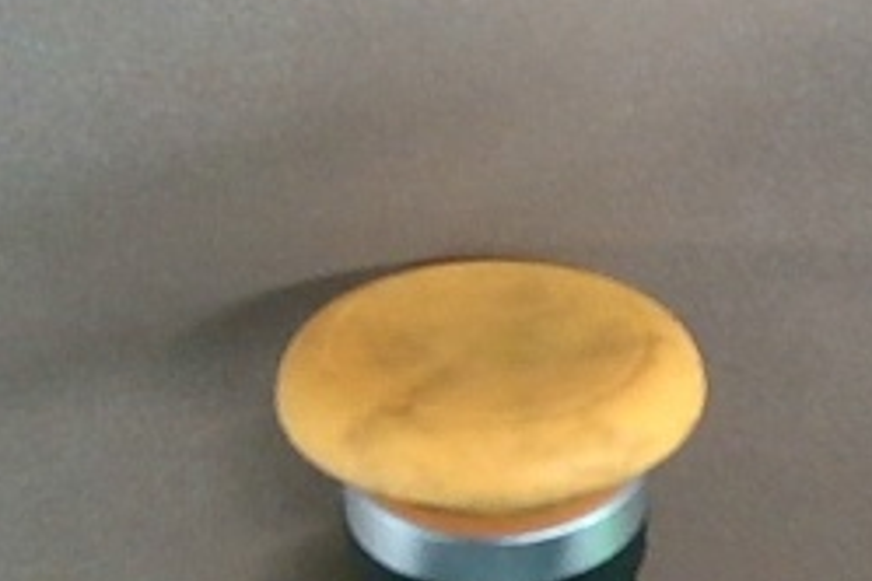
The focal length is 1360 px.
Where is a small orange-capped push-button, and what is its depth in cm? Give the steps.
Location: (478, 393)
Endpoints: (278, 397), (702, 397)
Span in pixels = 702 - 278 = 424 px
Actual span ~ 3.7 cm
Distance = focal length * actual span / span in pixels = 1360 * 3.7 / 424 = 11.9 cm
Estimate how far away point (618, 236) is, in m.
0.138
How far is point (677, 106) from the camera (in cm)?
13.3
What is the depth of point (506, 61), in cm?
13.0
